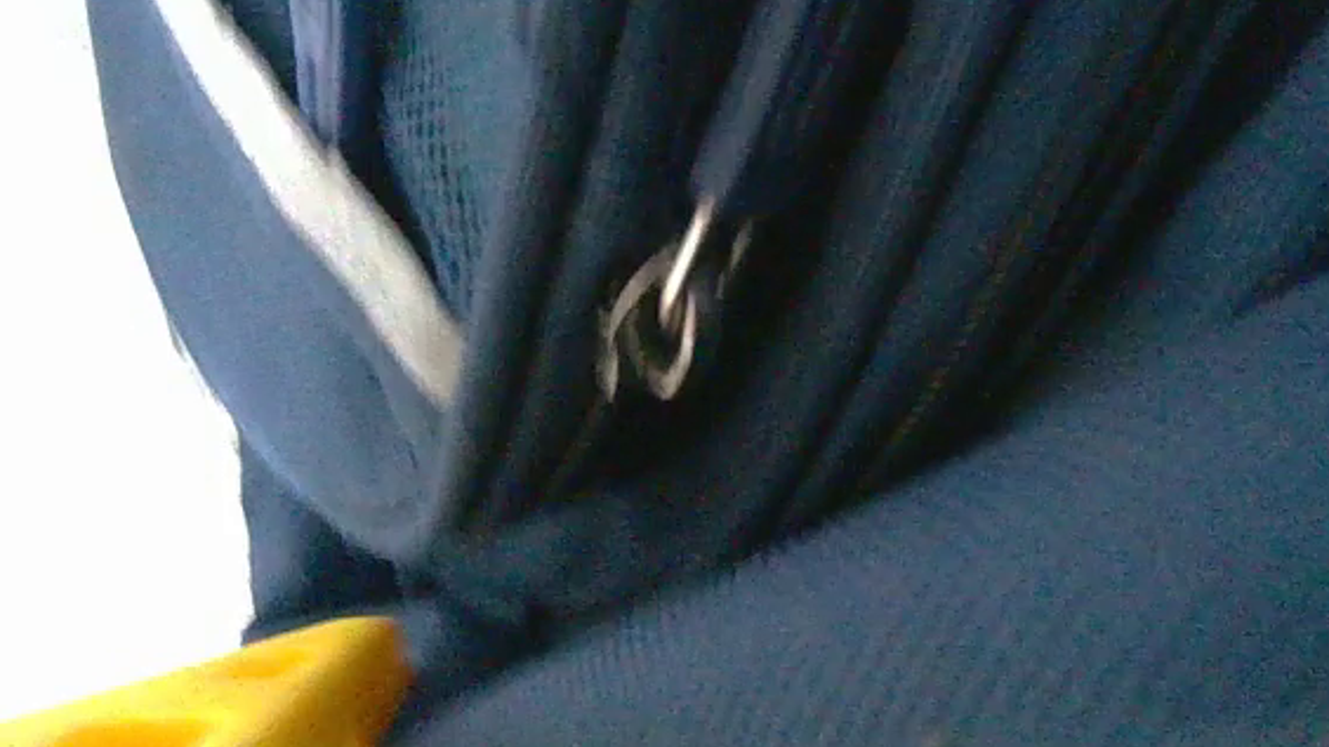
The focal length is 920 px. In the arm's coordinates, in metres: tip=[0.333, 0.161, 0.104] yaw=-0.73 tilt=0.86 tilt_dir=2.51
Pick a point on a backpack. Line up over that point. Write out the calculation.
Backpack: at (814, 248)
Spot straight below the gripper: (747, 657)
Error right in the picture ~ 0.000 m
Error up in the picture ~ 0.044 m
Picture right, in the arm's axes = (cos(yaw), sin(yaw)) = (cos(-0.73), sin(-0.73)) = (0.745, -0.667)
Picture up, in the arm's axes = (-sin(yaw), cos(yaw)) = (0.667, 0.745)
Move = error right * picture right + error up * picture up = 0.000 * (0.745, -0.667) + 0.044 * (0.667, 0.745) = (0.029, 0.033) m
Goal = tip + move = (0.333, 0.161) + (0.029, 0.033) = (0.362, 0.194) m
Length of the move = sqrt(0.029**2 + 0.033**2) = 0.044 m
Already lined up (within 0.02 m)? 0.044 >= 0.02, so no
